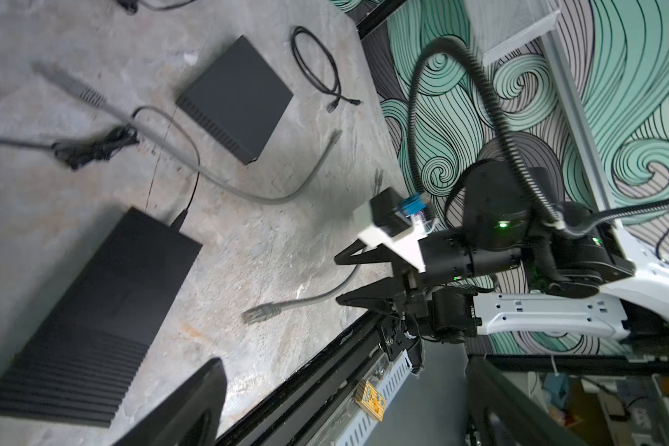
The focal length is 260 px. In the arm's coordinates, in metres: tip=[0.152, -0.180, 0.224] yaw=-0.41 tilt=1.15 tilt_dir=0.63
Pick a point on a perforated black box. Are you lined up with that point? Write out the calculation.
Perforated black box: pixel (236, 101)
Spot straight below the gripper: (149, 362)
Error right in the picture ~ 0.013 m
Error up in the picture ~ 0.281 m
Picture right, in the arm's axes = (cos(yaw), sin(yaw)) = (cos(-0.41), sin(-0.41)) = (0.917, -0.399)
Picture up, in the arm's axes = (-sin(yaw), cos(yaw)) = (0.399, 0.917)
Move = error right * picture right + error up * picture up = 0.013 * (0.917, -0.399) + 0.281 * (0.399, 0.917) = (0.124, 0.252) m
Goal = tip + move = (0.152, -0.180) + (0.124, 0.252) = (0.276, 0.072) m
Length of the move = sqrt(0.124**2 + 0.252**2) = 0.281 m
Lined up (within 0.02 m)? 0.281 >= 0.02, so no
